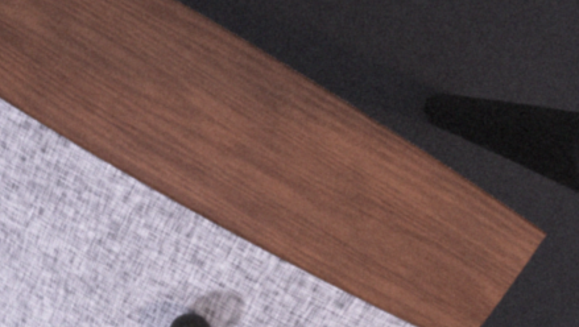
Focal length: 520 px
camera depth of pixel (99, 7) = 41 centimetres
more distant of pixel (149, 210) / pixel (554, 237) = pixel (554, 237)
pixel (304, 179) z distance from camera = 42 centimetres
